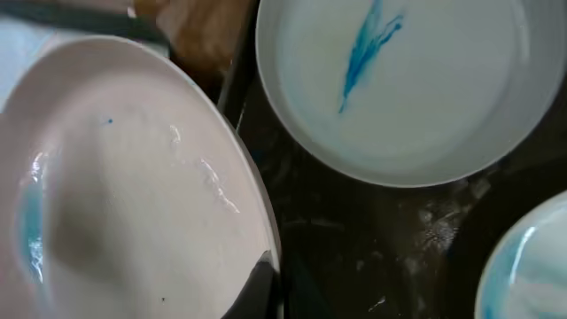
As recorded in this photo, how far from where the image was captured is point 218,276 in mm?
106

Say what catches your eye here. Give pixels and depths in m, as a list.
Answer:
- side plate (536,265): 0.185 m
- held plate (133,185): 0.119 m

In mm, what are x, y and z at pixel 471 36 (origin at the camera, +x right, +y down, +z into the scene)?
(128, -82, 191)

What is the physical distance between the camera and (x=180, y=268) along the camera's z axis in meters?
0.112

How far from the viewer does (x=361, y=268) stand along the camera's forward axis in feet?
0.640

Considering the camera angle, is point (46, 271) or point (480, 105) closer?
point (46, 271)

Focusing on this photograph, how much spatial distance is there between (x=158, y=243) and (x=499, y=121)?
0.218 metres

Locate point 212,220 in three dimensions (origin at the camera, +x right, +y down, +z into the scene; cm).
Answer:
(-2.5, 2.2, 10.4)

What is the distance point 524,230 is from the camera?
183 mm

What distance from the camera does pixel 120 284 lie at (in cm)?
12.7

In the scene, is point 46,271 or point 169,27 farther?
point 169,27

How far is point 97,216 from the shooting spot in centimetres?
13.0

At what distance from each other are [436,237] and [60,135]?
0.739 feet

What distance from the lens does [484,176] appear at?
0.192 meters

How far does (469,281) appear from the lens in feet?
0.626

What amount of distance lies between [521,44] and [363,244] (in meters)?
0.170

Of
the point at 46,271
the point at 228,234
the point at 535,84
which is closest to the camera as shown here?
the point at 228,234

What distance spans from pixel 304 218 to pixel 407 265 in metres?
0.077
